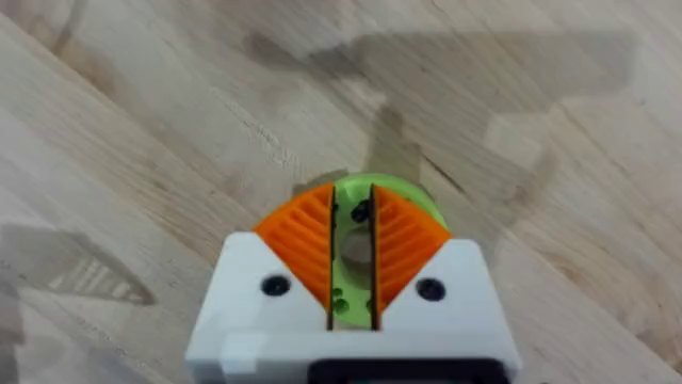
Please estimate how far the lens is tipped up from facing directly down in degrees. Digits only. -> 16
